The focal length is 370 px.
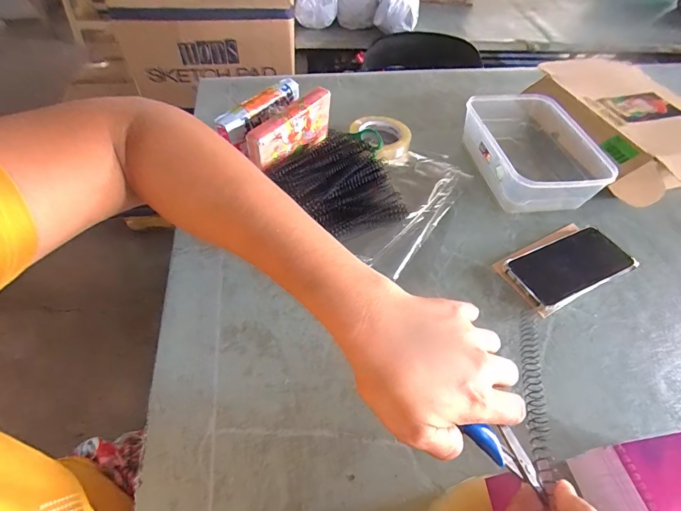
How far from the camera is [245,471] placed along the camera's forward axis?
34.0 centimetres

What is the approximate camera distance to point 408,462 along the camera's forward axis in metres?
0.347

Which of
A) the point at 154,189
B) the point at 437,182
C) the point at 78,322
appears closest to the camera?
the point at 154,189

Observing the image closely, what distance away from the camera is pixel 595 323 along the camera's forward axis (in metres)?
0.456

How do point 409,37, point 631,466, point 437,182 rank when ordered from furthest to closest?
point 409,37, point 437,182, point 631,466

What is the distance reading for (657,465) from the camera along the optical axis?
0.292 meters

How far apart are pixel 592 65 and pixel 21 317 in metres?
1.991

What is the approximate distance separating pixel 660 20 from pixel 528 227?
2029 mm

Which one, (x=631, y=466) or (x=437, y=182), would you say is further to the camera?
(x=437, y=182)

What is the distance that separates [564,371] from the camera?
415 mm

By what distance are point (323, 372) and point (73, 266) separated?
159.7 centimetres

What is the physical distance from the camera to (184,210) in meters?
0.237

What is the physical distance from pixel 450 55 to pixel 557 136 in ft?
2.569

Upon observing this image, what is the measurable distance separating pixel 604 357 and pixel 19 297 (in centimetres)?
186.5

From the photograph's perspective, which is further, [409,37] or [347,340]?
[409,37]

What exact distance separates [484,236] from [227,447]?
1.377 ft

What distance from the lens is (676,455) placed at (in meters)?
0.298

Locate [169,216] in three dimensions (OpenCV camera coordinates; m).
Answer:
(-0.114, -0.026, 0.246)

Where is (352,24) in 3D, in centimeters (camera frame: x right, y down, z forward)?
(4.2, -78.9, 126.4)

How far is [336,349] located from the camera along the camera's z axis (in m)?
0.417

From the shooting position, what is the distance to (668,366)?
1.400ft

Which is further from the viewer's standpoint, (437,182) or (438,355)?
(437,182)

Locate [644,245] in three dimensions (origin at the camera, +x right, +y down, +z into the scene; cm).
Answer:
(45.0, -1.5, 54.9)
